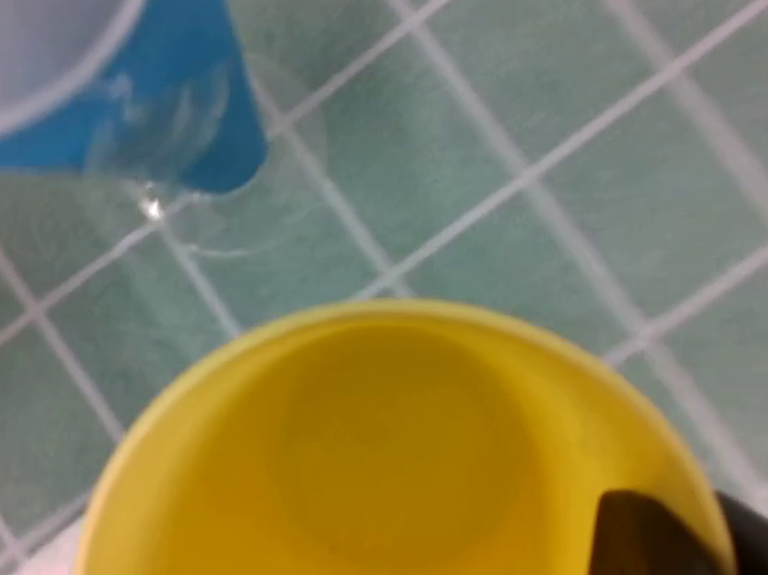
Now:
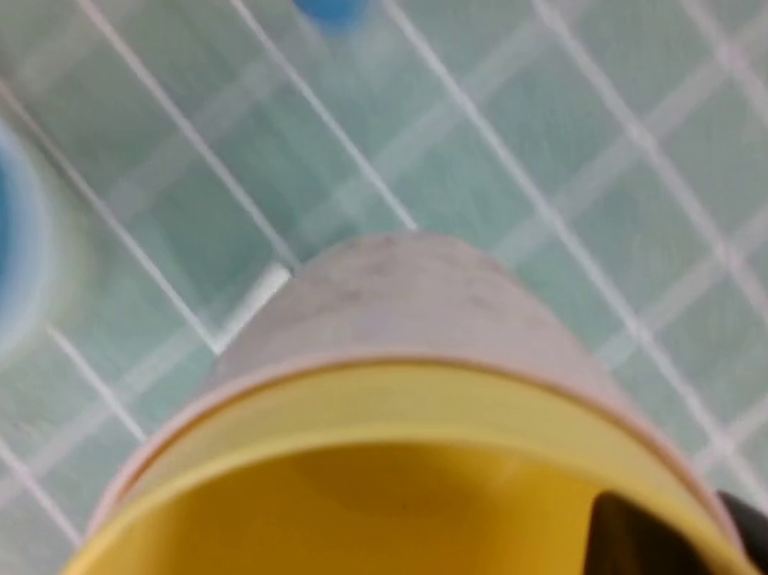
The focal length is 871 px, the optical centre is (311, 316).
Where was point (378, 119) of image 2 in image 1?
[247, 249]
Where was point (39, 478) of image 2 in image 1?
out of view
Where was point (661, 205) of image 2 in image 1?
[636, 365]
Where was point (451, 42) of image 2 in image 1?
[343, 149]
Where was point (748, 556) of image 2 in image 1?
on the gripper
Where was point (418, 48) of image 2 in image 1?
[300, 158]
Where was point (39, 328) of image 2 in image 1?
out of view
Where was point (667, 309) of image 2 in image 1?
hidden
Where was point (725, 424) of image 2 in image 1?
out of view
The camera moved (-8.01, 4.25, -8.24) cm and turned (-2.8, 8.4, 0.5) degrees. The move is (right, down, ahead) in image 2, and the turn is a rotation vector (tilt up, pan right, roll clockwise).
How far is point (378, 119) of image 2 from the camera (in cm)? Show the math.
Same point in image 1: (247, 249)
Lens distortion: small
With the camera's turn undone = (247, 249) rotated by (2.8, -8.4, -0.5) degrees = (115, 205)
Shift in x = 115 - 378 = -263 px
Pixels from centre = 115 - 311 = -196 px
Depth = (focal length * move right - pixels from centre * move ahead) / shift = (871 * (-8.01) - (-196) * (-8.24)) / (-263) = (-6976.71 - 1615.04) / (-263) = -8591.75 / (-263) = 32.7 cm
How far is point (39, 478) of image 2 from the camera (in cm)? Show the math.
Same point in image 1: out of view, so can't triangulate
Estimated depth: about 32.2 cm
